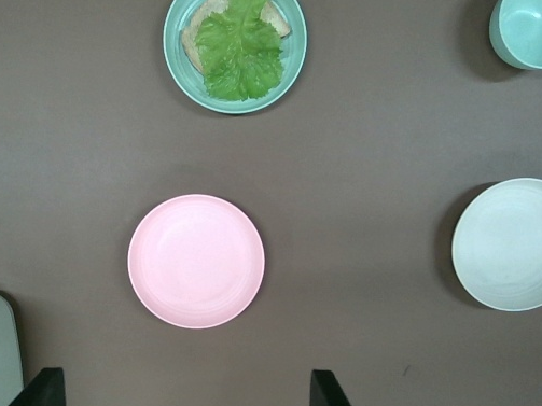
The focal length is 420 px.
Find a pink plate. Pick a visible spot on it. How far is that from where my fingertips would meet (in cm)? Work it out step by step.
Where the fingertips would meet: at (187, 395), depth ≈ 16.4 cm
Pink plate: at (196, 259), depth ≈ 62.4 cm
Ahead = object depth - fingertip depth = 62.4 - 16.4 = 46.0 cm
Right of the fingertips ≈ -1.5 cm
Down from the fingertips ≈ -3.0 cm
Distance = sqrt(ahead^2 + right^2 + down^2) = sqrt(46.0^2 + (-1.5)^2 + (-3.0)^2) = 46.1 cm
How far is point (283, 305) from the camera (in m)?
0.633
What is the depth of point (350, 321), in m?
0.634
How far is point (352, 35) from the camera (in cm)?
58.5
